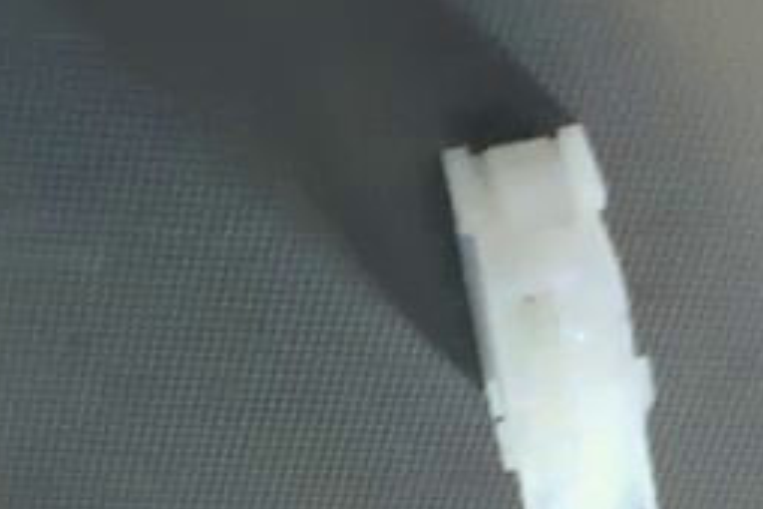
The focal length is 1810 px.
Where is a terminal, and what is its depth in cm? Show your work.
Pixel: (555, 336)
Opposite edges: (480, 356), (632, 324)
Apparent span = √((632 - 480)² + (356 - 324)²) = 155 px
Real span ≈ 1.1 cm
Depth = focal length × real span / apparent span = 1810 × 1.1 / 155 = 12.8 cm
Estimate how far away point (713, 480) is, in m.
0.161
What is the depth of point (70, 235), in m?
0.150
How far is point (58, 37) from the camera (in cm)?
14.2
